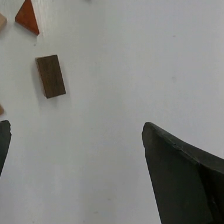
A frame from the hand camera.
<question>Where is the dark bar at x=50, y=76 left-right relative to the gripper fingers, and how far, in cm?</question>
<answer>4.4 centimeters to the left.</answer>
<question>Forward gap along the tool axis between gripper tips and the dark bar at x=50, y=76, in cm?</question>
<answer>Around 15.7 centimeters.</answer>
